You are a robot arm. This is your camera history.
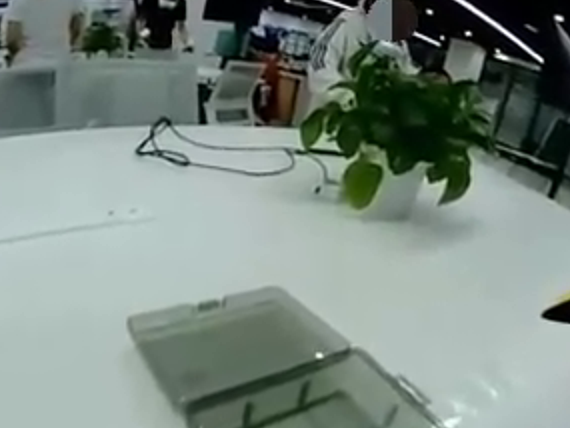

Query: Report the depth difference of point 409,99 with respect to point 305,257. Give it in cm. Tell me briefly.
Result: Around 12.4 cm deeper.
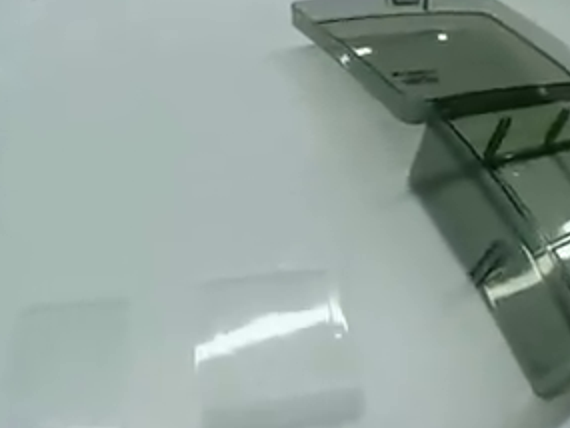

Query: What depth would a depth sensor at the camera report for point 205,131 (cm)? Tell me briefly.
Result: Estimated at 20.1 cm.
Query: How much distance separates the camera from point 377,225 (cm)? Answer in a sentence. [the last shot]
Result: It's 17.0 cm away.
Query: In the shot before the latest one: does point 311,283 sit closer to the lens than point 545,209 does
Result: Yep
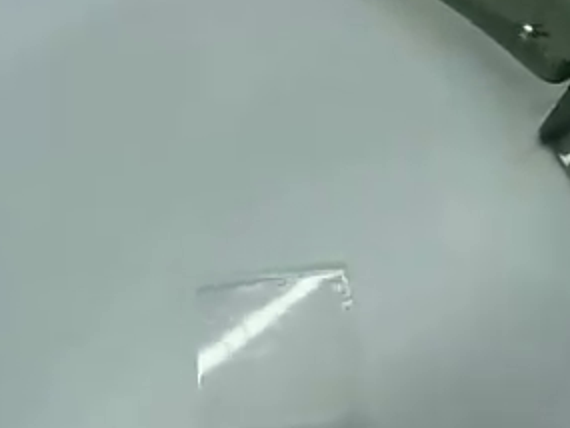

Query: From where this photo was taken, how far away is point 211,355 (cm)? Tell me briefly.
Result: About 12.9 cm from the camera.
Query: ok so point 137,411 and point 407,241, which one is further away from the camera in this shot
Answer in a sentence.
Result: Point 407,241 is more distant.
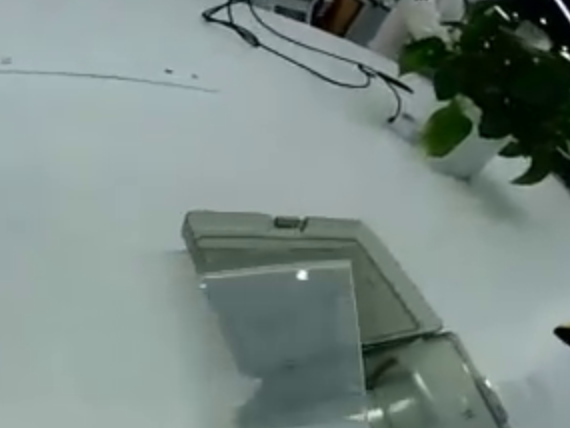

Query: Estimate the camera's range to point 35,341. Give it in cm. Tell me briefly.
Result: Roughly 18.1 cm from the viewpoint.
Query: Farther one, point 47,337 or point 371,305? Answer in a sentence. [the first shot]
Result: It would be point 371,305.
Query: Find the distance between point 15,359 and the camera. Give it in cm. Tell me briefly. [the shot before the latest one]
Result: Estimated at 12.8 cm.
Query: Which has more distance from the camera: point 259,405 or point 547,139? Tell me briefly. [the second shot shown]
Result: point 547,139
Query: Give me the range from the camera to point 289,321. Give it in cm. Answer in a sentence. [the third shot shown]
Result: It's 13.4 cm away.
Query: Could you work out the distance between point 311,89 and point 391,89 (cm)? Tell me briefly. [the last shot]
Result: About 37.0 cm, straight-line.
